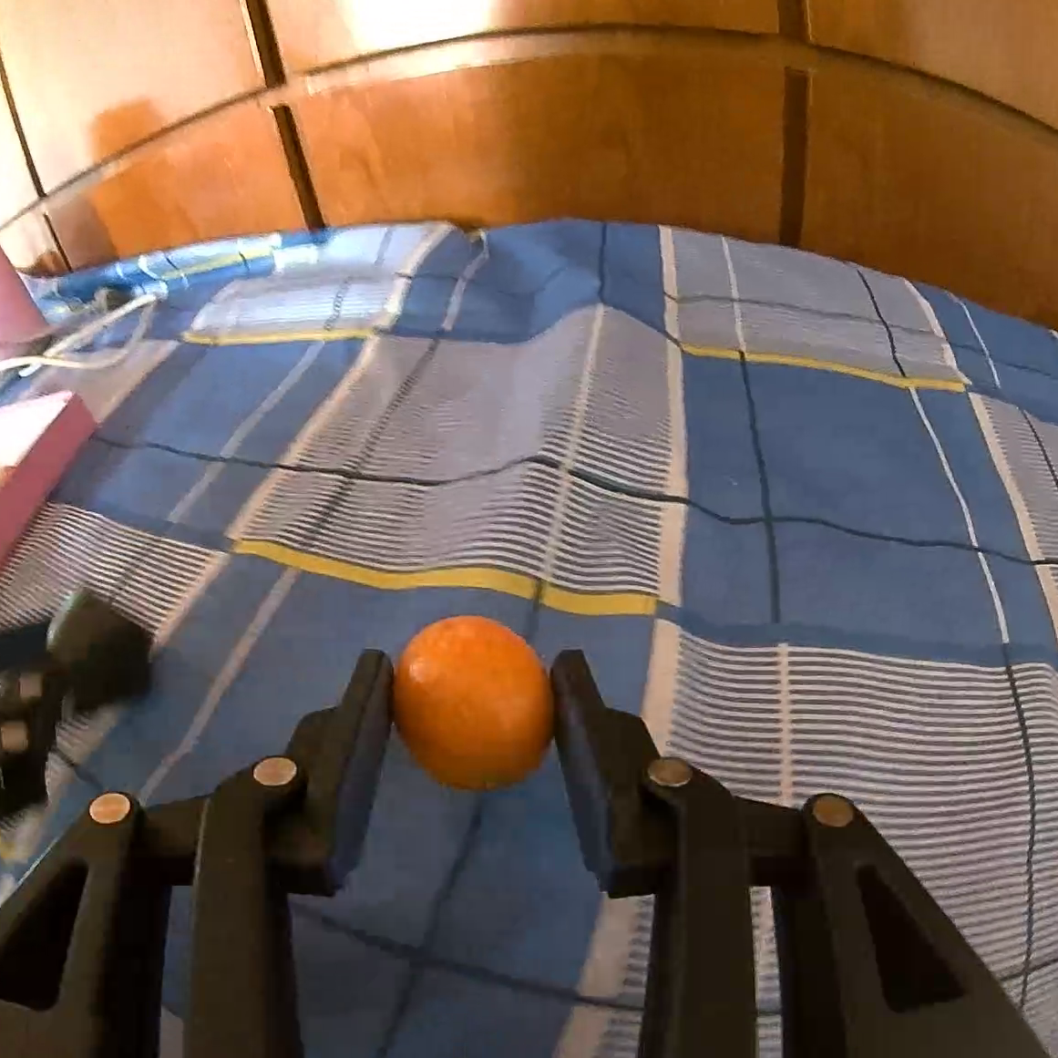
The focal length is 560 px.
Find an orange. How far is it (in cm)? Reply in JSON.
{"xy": [472, 699], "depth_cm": 9.5}
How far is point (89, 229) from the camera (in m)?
0.473
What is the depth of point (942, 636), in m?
0.133
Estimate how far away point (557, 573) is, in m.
0.173
